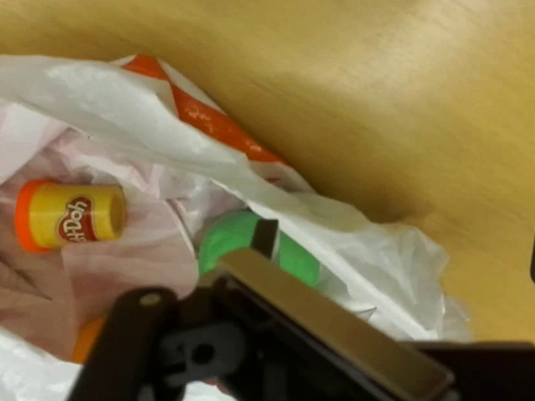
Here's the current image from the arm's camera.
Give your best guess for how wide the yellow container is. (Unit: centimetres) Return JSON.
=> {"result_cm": 4.0}
